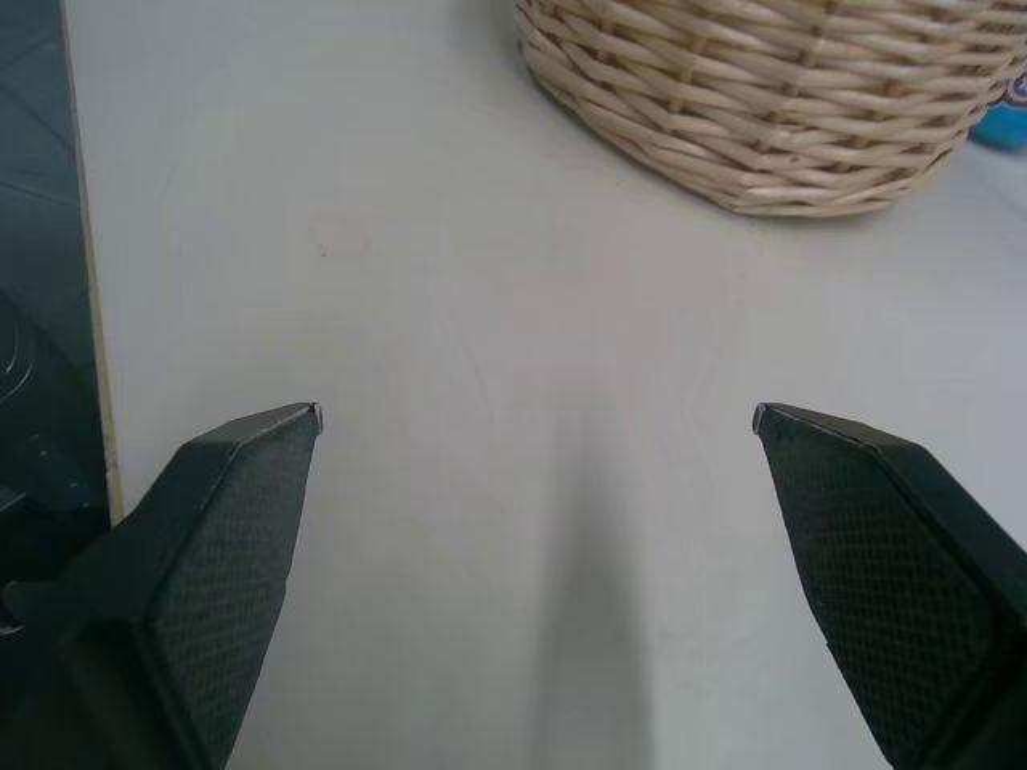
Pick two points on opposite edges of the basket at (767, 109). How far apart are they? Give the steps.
True span ≈ 15.0 cm
Endpoints: (567, 109), (987, 109)
Span in pixels = 987 - 567 = 420 px
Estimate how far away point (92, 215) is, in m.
0.168
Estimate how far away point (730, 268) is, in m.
0.206
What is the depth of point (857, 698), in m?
0.074
